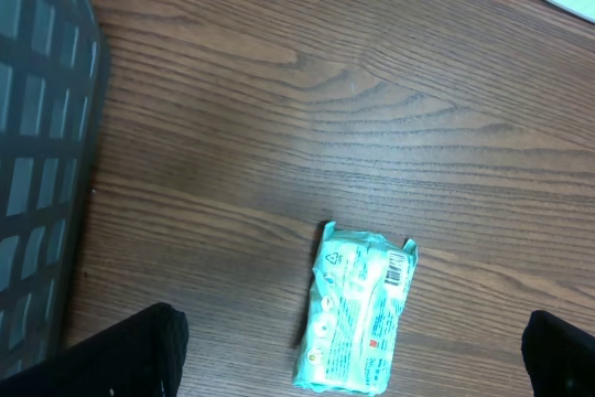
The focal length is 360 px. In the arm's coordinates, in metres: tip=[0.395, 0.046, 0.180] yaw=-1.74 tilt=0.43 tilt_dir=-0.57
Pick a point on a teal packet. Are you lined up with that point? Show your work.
Teal packet: at (364, 266)
Where the gripper would land: (307, 228)
Offset right in the picture ≈ 0.040 m
Offset up in the picture ≈ -0.027 m
Picture right, in the arm's axes = (cos(yaw), sin(yaw)) = (cos(-1.74), sin(-1.74)) = (-0.168, -0.986)
Picture up, in the arm's axes = (-sin(yaw), cos(yaw)) = (0.986, -0.168)
Move = offset right × picture right + offset up × picture up = 0.040 × (-0.168, -0.986) + (-0.027) × (0.986, -0.168) = (-0.033, -0.035) m
Target = tip + move = (0.395, 0.046) + (-0.033, -0.035) = (0.362, 0.011) m
Distance to move = √((-0.033)² + (-0.035)²) = 0.048 m
Lined up (within 0.02 m)? 0.048 ≥ 0.02, so no
